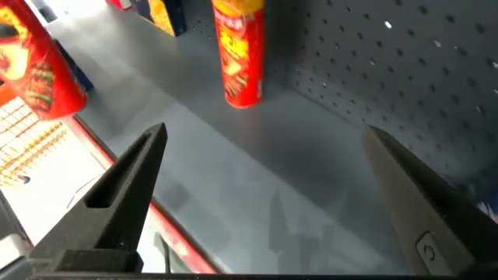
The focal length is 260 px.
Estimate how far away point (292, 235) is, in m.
0.328
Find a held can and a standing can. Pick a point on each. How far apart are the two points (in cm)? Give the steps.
Held can: at (43, 66), depth ≈ 30.1 cm
Standing can: at (236, 50), depth ≈ 34.1 cm
Offset in the image plane ≈ 23.0 cm
Depth offset = 34.1 − 30.1 = 4.0 cm
Straight-line distance = √(offset in the image plane² + depth offset²) = √(23.0² + 4.0²) = 23.3 cm
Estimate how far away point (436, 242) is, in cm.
7.2
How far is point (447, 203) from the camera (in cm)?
7.8
